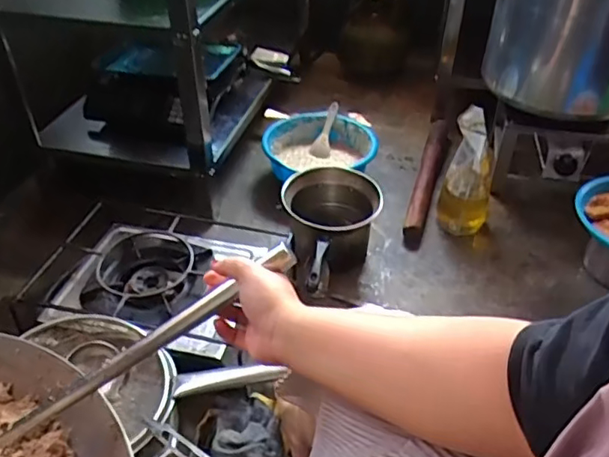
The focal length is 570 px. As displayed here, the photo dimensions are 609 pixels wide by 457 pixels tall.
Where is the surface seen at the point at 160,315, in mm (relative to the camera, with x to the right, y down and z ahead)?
(-243, 147, 976)

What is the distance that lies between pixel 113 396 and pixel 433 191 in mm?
895

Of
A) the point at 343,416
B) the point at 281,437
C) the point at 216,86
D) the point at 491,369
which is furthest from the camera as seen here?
the point at 216,86

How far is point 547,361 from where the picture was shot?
0.354 m

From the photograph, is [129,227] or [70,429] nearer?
[70,429]

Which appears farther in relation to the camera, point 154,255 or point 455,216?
point 455,216

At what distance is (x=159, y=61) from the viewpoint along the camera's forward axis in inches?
57.22

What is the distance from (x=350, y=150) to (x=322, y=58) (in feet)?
1.969

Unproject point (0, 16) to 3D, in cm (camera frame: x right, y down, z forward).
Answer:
(-60.8, -42.3, 115.4)

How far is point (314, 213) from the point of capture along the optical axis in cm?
137.5

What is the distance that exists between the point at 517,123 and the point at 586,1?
0.294m

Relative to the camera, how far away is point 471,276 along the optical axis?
1.236 meters

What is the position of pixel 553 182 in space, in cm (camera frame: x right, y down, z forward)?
(58.4, -10.8, 133.5)

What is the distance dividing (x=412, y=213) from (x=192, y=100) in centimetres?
56.8

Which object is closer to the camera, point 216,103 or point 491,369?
point 491,369

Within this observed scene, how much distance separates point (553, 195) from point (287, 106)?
858 mm

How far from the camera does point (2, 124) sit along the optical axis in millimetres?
1312

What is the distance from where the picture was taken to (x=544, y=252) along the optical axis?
1.281 m

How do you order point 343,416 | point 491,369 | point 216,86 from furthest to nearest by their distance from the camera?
point 216,86
point 343,416
point 491,369

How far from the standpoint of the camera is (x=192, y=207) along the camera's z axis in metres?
1.376

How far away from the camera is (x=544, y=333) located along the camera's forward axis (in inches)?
15.19

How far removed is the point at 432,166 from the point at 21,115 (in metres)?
0.979

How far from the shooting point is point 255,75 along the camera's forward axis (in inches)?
64.95
